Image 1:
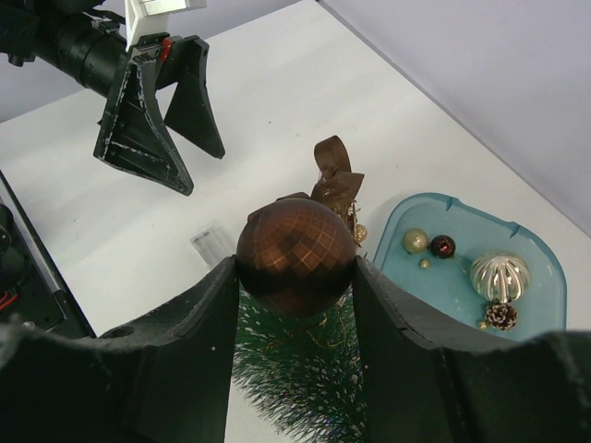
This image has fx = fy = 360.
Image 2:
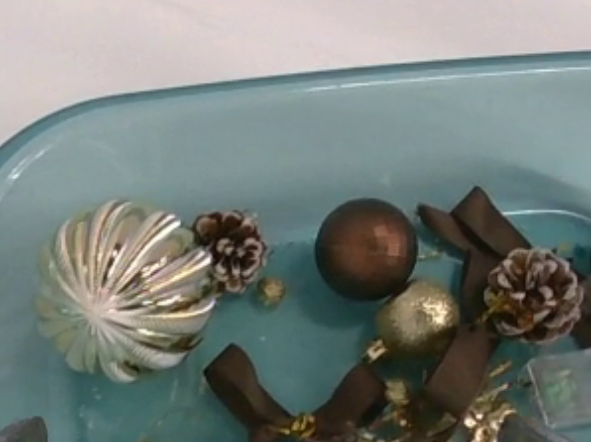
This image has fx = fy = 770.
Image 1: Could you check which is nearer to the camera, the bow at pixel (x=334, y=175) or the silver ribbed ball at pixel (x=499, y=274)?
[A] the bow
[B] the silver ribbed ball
[A] the bow
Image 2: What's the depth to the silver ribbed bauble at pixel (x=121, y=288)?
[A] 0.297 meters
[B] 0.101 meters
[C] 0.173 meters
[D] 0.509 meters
[A] 0.297 meters
